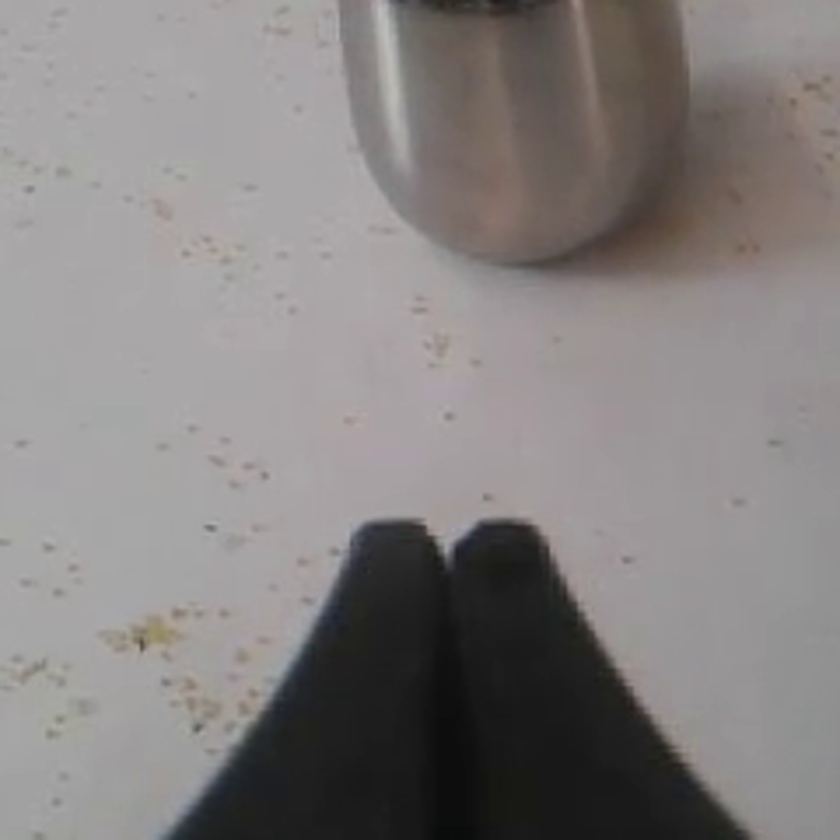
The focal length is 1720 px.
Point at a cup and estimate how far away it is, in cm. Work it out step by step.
Position in the image: (509, 47)
Edges: (348, 72), (681, 27)
Size in the image = √((681 − 348)² + (72 − 27)²) = 336 px
Physical size ≈ 6.9 cm
Depth = focal length × physical size / size in the image = 1720 × 6.9 / 336 = 35.3 cm
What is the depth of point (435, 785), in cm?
8.8
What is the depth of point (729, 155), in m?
0.40
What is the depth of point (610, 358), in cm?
34.9
